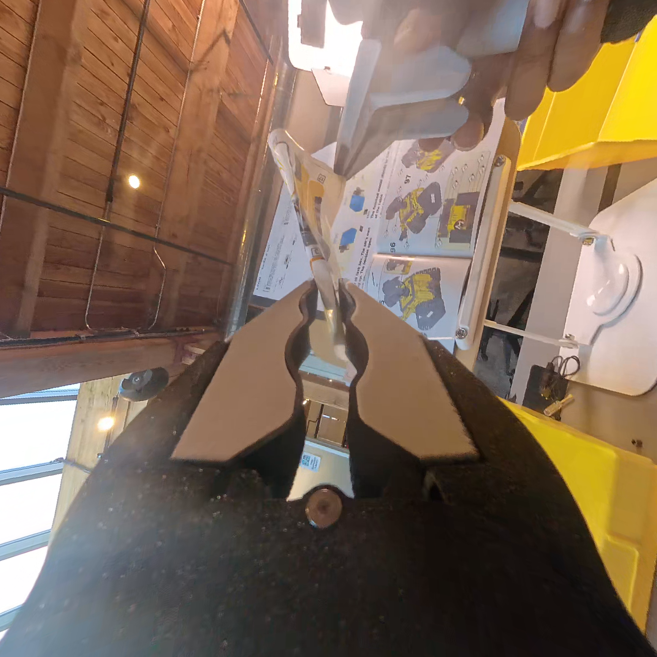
Question: Would pixel column 244, row 78 be farther from the viewpoint than the white stand at column 482, row 246?
Answer: yes

Question: What's the range from the camera to the open instruction booklet at column 422, row 226 in centimetres? Just the number.
Answer: 36.3

Question: Straight-line distance, the open instruction booklet at column 422, row 226 to the sheet at column 312, row 194 in centimetres? Just the number.
Answer: 26.2

Question: Estimate the camera's range to pixel column 626, row 178. (Unit: centimetres) Just the number.
Answer: 36.1

Question: Is pixel column 383, row 431 nearer the camera than the sheet at column 312, row 194 is?
Answer: yes

Question: distance from camera to pixel column 573, row 81 in centimetres? Just the number.
Answer: 15.0

Question: Which one is deeper in the image, pixel column 163, row 141 or pixel column 605, row 460?
Answer: pixel column 163, row 141

Question: Say how far pixel column 383, row 431 is from pixel column 626, row 178. (Unit: centimetres) Just the number.
Answer: 50.1

